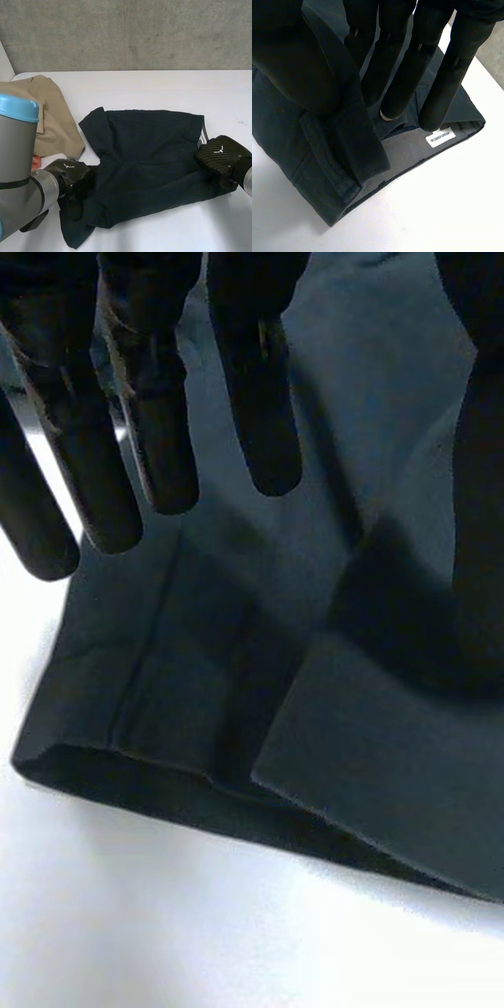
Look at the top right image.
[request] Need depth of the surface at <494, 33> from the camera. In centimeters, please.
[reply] Roughly 63.4 cm.
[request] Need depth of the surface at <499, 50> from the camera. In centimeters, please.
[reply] Roughly 63.5 cm.
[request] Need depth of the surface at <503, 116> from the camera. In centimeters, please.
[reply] Roughly 53.2 cm.
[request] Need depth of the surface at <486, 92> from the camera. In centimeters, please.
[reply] Roughly 55.6 cm.
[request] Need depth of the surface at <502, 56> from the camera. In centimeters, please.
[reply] Roughly 63.3 cm.
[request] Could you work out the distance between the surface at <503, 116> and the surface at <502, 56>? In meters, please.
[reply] 0.217 m
